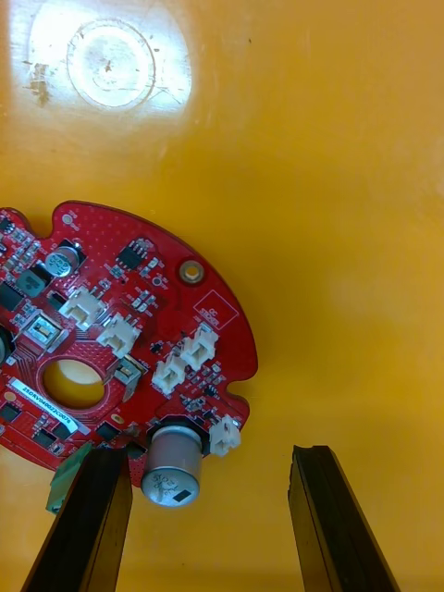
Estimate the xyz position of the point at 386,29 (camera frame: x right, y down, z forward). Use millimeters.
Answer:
(43, -64, 89)

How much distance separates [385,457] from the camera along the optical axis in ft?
0.43

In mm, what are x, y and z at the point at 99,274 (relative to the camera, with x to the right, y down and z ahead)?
(-28, -3, 90)

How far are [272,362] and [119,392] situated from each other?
4.7 cm

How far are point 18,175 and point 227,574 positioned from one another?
16.3 centimetres

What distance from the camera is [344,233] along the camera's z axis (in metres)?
0.10

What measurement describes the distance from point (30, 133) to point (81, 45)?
24mm

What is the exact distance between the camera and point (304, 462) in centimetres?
9.3

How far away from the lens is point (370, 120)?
0.311 ft

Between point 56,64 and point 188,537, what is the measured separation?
6.24 inches

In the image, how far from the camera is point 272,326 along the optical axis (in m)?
0.11

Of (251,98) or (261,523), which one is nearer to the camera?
(251,98)

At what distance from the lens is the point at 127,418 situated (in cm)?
10.5

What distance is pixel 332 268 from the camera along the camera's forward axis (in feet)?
0.35

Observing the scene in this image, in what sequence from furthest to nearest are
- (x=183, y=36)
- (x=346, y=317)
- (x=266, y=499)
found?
1. (x=266, y=499)
2. (x=346, y=317)
3. (x=183, y=36)

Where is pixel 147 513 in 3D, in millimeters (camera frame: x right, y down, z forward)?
(-24, 82, 131)

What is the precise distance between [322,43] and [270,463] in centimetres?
12.8

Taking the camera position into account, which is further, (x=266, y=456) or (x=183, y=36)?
(x=266, y=456)

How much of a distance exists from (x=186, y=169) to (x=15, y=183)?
0.144ft

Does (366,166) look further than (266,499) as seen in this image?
No

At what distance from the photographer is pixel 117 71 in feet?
0.28

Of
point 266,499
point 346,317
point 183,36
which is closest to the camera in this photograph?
point 183,36

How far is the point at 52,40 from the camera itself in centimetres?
8.4
